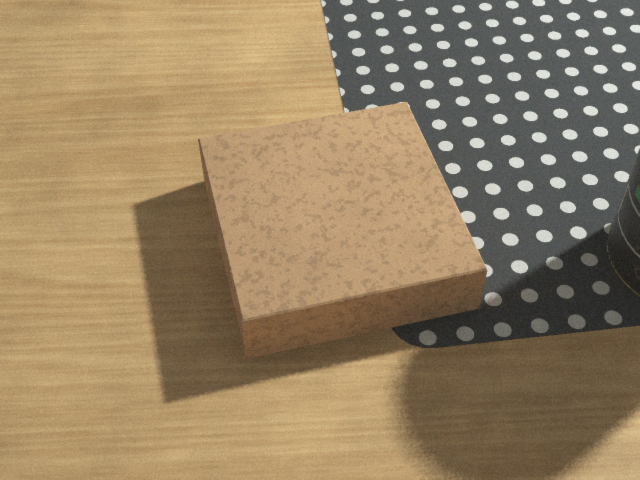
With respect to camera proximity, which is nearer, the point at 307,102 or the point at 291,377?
the point at 291,377

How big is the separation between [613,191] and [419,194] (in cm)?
11.4

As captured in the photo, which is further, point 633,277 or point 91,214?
point 91,214

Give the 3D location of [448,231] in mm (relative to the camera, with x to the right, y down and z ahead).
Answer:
(59, -4, 406)

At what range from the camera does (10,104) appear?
0.512 metres

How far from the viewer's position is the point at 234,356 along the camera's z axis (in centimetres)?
40.0

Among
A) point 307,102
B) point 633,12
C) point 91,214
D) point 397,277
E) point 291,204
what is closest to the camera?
point 397,277

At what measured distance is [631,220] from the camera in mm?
400

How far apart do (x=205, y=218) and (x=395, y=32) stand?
0.186m

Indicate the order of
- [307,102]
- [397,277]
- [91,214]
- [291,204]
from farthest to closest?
[307,102] > [91,214] > [291,204] > [397,277]

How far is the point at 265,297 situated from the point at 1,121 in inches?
8.56

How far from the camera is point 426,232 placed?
1.331 feet

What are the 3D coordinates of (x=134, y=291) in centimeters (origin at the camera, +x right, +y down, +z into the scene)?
(-8.8, 2.5, 42.4)

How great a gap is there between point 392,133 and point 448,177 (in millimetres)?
44

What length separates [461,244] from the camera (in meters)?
0.401

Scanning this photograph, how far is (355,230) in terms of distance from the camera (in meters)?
0.407

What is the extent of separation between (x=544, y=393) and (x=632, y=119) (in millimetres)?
191

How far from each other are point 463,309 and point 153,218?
16.3 cm

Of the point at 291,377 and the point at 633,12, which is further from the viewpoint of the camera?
the point at 633,12

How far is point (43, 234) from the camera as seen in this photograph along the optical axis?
0.448 m

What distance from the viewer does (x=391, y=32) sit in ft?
1.810

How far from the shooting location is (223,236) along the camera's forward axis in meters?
0.405

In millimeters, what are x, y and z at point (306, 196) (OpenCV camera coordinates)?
(-6, -21, 421)
